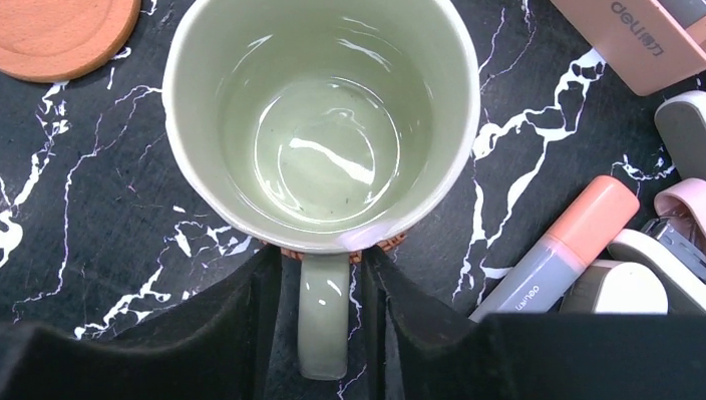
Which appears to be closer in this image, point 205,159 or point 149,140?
point 205,159

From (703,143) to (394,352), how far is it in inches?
7.59

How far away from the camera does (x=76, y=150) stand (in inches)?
8.14

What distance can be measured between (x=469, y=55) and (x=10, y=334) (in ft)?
0.367

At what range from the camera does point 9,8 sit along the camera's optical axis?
20.4 cm

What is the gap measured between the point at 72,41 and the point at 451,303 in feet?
0.728

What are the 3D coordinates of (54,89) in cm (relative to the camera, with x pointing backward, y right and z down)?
(-20.9, -14.7, -5.4)

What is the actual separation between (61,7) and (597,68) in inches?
10.54

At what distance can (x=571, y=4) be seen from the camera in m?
0.216

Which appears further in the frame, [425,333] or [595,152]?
[595,152]

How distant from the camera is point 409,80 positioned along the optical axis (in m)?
0.149

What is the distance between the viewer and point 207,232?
0.678ft

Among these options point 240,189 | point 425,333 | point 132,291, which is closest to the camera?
point 425,333

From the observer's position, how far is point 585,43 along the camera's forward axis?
8.82 inches

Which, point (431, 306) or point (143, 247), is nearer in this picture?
point (431, 306)

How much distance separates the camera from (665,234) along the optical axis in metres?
0.197

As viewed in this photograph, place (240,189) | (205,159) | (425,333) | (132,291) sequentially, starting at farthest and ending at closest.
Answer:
(132,291), (240,189), (205,159), (425,333)

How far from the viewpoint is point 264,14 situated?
132 millimetres

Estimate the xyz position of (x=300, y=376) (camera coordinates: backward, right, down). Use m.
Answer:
(-0.203, -0.025, 0.083)

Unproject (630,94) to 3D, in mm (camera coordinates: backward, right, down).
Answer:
(-223, 140, -53)

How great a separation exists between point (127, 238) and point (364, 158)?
12.2 cm

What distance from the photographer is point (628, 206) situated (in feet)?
0.656

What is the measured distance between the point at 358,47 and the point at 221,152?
0.194 ft
